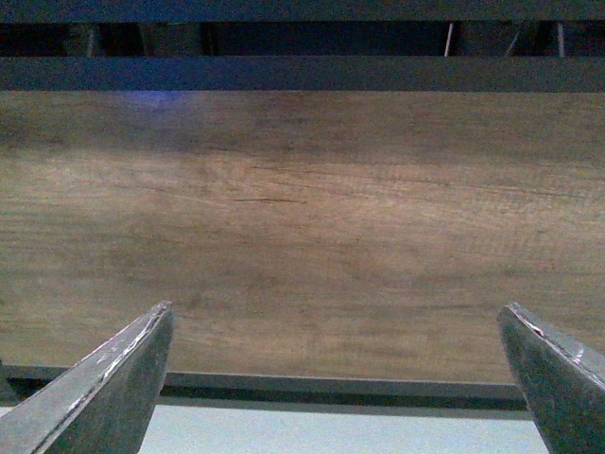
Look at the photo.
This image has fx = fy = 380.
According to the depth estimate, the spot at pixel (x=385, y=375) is fifty-three centimetres from the camera.
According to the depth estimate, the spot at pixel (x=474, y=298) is forty-five centimetres from the camera.
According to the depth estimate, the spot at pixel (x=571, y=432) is eight centimetres from the camera.
